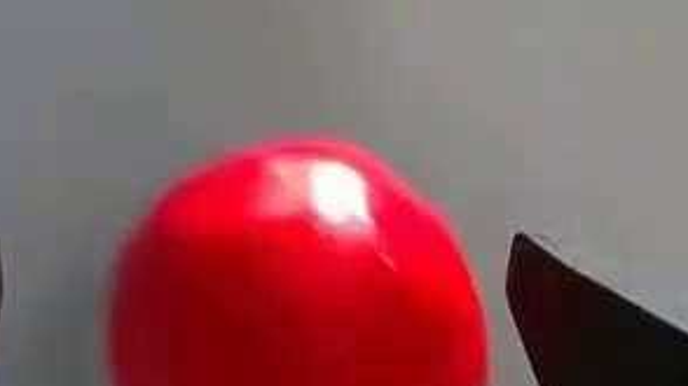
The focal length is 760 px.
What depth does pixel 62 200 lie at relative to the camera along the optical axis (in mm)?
170

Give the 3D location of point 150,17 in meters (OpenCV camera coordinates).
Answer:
(-0.049, -0.045, 0.187)

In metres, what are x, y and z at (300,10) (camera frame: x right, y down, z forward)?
(-0.012, -0.049, 0.202)

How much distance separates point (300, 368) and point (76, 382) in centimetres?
7.6

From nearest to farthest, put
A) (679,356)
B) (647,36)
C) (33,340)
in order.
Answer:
(679,356), (33,340), (647,36)

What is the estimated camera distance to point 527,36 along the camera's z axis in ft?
0.733

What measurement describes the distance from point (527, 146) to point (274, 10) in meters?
0.077

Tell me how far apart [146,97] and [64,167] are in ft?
0.088

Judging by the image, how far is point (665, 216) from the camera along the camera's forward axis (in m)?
0.224

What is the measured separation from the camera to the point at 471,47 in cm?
21.7

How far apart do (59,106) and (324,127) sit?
67mm

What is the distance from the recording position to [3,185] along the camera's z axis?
16.6cm

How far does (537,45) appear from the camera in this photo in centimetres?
22.4

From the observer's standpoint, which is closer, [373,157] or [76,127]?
[76,127]

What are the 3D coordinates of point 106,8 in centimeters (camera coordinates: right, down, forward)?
(-6.0, -4.7, 18.4)

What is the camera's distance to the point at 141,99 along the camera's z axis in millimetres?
182

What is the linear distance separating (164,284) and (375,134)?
9.5cm

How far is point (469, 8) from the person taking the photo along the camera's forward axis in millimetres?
220

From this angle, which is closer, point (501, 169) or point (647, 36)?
point (501, 169)

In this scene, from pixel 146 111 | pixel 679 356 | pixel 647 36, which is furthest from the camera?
pixel 647 36

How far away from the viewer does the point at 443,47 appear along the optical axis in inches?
8.41

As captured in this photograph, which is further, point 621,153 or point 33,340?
point 621,153

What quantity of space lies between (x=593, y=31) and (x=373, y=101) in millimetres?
73
